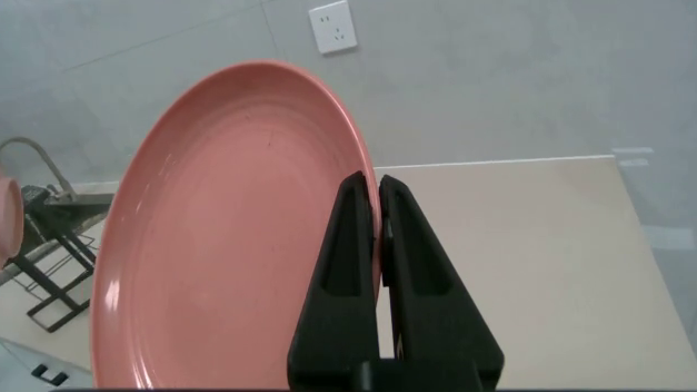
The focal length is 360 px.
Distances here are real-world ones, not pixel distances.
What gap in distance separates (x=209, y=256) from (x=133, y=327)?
4.8 cm

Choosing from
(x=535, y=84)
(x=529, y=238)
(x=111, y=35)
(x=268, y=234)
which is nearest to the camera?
(x=268, y=234)

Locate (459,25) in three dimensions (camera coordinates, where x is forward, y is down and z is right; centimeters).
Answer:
(62.5, -29.5, 19.1)

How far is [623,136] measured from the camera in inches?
25.10

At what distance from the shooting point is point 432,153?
0.73 meters

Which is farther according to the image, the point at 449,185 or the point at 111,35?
the point at 111,35

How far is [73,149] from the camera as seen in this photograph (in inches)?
50.26

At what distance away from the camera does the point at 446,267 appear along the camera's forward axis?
8.3 cm

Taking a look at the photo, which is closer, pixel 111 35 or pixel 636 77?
pixel 636 77

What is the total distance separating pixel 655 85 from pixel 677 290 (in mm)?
421

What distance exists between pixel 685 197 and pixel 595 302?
1.590 feet

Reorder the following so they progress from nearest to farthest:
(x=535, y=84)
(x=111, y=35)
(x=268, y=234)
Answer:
(x=268, y=234)
(x=535, y=84)
(x=111, y=35)

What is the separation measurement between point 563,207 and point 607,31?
301 mm

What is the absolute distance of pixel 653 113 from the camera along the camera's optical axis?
60.7 centimetres

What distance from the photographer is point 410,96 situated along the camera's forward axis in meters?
0.73

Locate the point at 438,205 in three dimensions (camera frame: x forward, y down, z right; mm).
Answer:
(579, 15, 142)

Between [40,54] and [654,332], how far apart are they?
1.46 meters

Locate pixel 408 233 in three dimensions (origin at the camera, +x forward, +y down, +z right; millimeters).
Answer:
(94, 10, 15)

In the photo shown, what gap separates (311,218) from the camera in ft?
0.48

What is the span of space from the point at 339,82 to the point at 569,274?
21.93 inches

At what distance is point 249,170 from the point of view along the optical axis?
0.560ft

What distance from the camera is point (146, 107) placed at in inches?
40.07

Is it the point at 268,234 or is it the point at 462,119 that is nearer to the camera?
the point at 268,234
